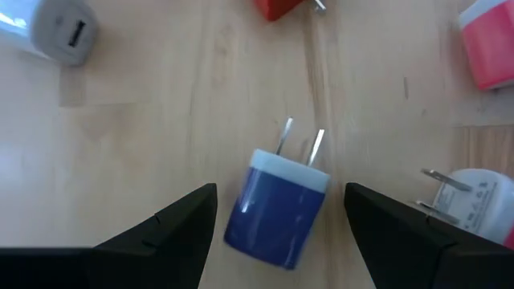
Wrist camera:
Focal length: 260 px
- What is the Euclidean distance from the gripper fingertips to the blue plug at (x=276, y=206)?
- 0.028 m
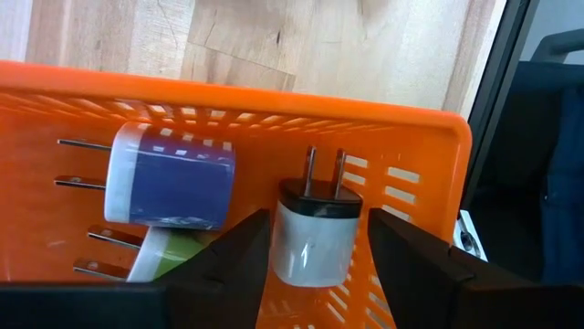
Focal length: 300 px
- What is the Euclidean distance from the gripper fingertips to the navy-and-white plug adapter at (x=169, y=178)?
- 0.056 m
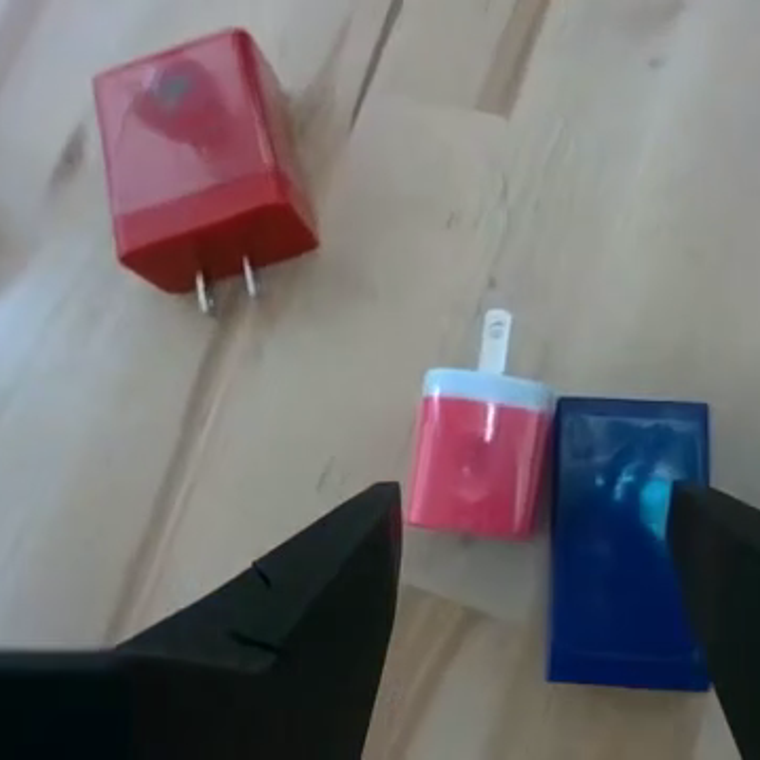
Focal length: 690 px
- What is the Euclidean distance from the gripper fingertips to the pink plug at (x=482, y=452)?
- 0.032 m
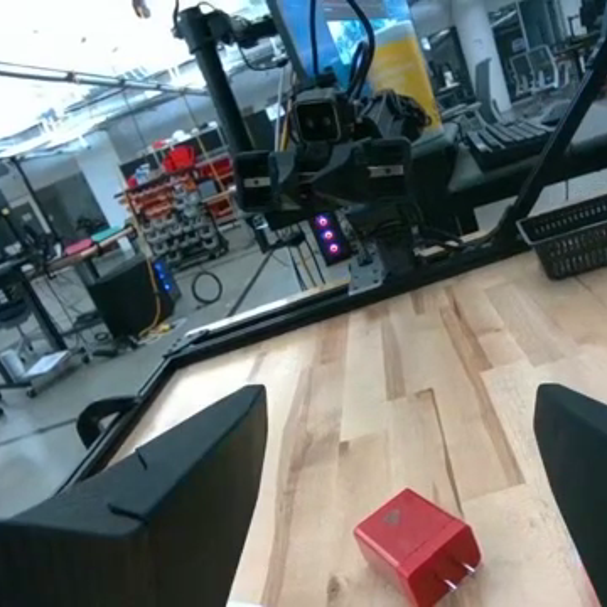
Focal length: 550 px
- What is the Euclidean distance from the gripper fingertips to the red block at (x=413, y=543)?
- 0.209 m
